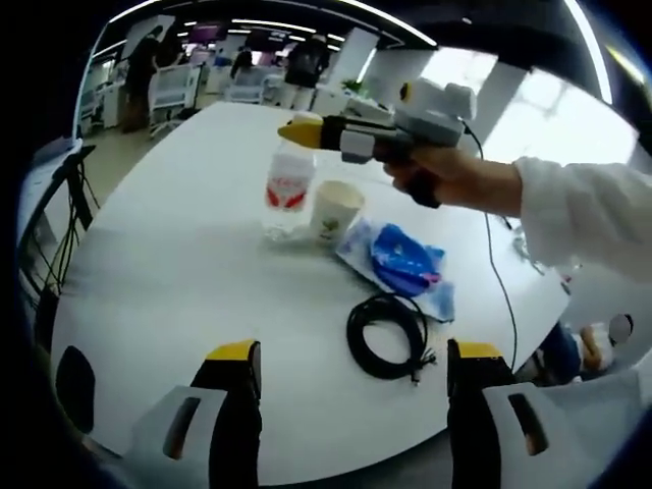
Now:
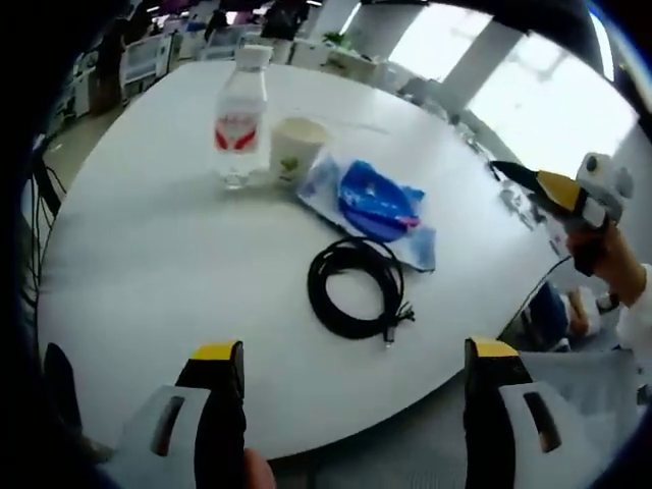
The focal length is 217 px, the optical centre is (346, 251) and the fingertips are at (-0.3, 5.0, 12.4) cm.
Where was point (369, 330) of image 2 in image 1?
[398, 372]
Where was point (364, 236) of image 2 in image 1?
[394, 292]
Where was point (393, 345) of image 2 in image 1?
[419, 386]
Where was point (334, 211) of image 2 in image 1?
[368, 268]
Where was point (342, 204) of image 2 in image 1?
[375, 262]
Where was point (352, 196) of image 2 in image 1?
[384, 256]
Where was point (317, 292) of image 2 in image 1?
[355, 339]
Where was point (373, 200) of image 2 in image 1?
[401, 259]
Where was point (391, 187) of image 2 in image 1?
[416, 248]
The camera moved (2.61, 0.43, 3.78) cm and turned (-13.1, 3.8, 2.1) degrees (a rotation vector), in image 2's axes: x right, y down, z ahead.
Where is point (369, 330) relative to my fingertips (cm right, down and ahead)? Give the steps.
Match in image 1: (398, 372)
Lens distortion: too large to triangulate
Estimated depth ≈ 20.9 cm
Right of the camera ≈ 2.3 cm
Down from the camera ≈ 8.0 cm
Offset = (right, down, depth) − fingertips = (2.3, 8.0, 20.9) − (-0.3, 5.0, 12.4) = (2.6, 3.0, 8.5) cm
Between the fingers? no
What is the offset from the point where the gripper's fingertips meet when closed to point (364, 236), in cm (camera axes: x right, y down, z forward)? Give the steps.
Match in image 1: (394, 292)
Lens distortion: too large to triangulate
Estimated depth ≈ 25.7 cm
Right of the camera = (x − centre x) × depth / focal length = (364 − 346) × 25.7 / 217 = 2.1 cm
Down from the camera = (y − centre y) × depth / focal length = (236 − 251) × 25.7 / 217 = -1.8 cm
Offset = (right, down, depth) − fingertips = (2.1, -1.8, 25.7) − (-0.3, 5.0, 12.4) = (2.4, -6.8, 13.3) cm
Between the fingers? no
